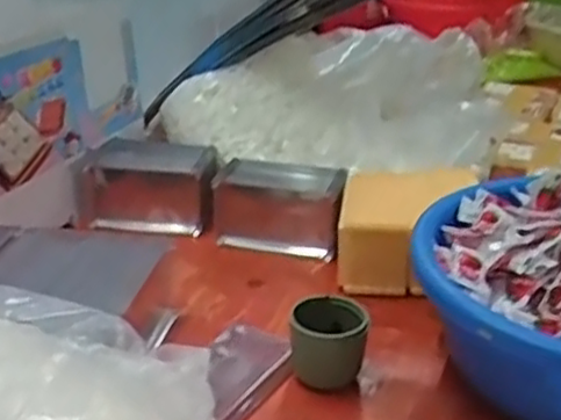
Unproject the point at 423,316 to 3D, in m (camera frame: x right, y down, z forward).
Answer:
(0.137, 0.102, 0.758)

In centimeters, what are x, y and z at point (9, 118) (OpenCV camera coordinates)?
(-28.6, -9.6, 83.4)

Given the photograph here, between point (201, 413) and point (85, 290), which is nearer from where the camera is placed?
point (201, 413)

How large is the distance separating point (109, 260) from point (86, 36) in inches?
15.42

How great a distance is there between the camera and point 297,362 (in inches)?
26.72

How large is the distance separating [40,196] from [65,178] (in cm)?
3.6

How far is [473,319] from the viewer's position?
572 mm

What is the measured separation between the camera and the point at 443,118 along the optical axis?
1.092m

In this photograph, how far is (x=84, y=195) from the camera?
93.3cm

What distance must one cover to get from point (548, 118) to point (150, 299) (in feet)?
2.698

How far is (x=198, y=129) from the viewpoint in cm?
104.0

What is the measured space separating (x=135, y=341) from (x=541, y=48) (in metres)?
1.174

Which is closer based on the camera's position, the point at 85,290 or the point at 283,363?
the point at 283,363

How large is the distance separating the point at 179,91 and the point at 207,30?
0.271 meters

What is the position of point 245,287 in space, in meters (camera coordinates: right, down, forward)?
(-0.037, 0.082, 0.836)

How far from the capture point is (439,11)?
5.329ft

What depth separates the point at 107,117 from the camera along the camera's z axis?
99.8 centimetres

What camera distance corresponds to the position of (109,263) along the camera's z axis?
762 millimetres

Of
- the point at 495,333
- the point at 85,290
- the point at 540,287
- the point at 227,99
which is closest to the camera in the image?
the point at 495,333

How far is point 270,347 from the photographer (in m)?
0.699

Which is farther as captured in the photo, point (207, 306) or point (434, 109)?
point (434, 109)

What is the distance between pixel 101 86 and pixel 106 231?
0.739 feet

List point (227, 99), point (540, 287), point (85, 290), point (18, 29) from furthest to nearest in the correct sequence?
point (227, 99)
point (18, 29)
point (85, 290)
point (540, 287)
